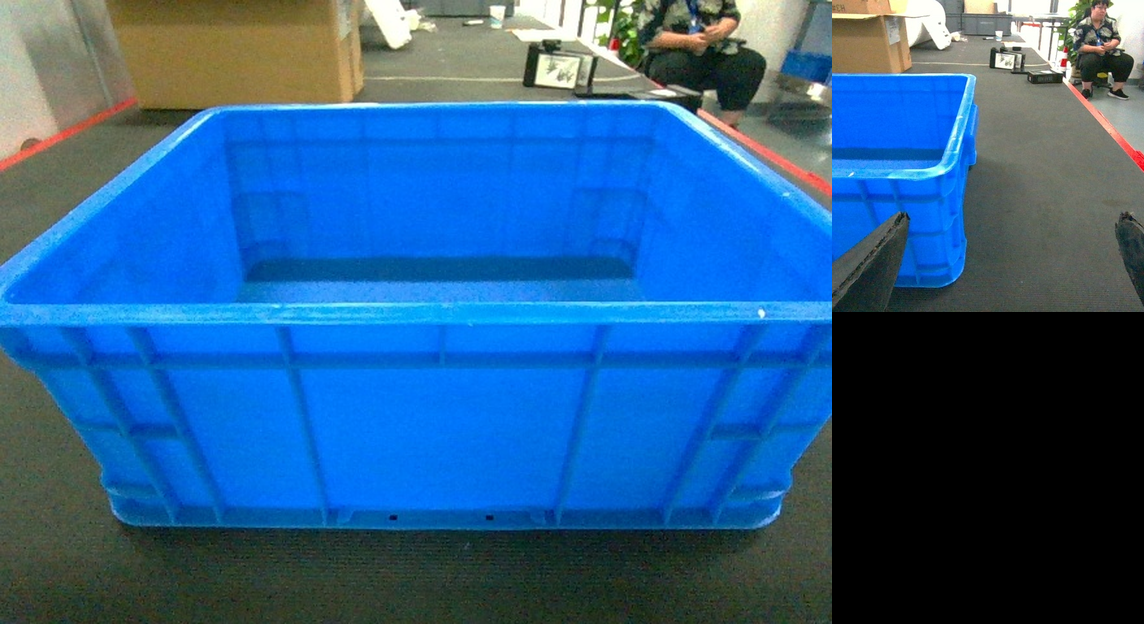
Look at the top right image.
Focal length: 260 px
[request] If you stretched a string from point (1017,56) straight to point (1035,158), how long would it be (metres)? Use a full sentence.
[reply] The estimated distance from point (1035,158) to point (1017,56) is 0.907 m.
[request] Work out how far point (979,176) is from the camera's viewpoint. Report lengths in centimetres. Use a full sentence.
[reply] Relative to the camera, point (979,176) sits at a depth of 50.6 cm.
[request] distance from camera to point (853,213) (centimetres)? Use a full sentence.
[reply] The range from the camera to point (853,213) is 23.9 cm.
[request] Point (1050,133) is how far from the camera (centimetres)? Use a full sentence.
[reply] In camera coordinates, point (1050,133) has a depth of 69.2 cm.
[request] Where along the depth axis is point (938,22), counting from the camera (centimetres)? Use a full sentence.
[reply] The distance from the camera to point (938,22) is 182.1 cm.
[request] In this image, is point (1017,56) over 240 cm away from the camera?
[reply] No
